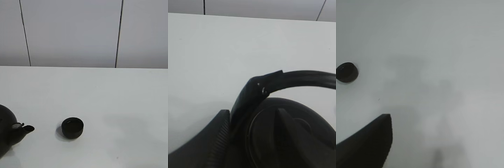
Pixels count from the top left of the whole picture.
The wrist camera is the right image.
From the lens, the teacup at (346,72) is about 38.8 centimeters away.
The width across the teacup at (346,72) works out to 4.5 centimeters.
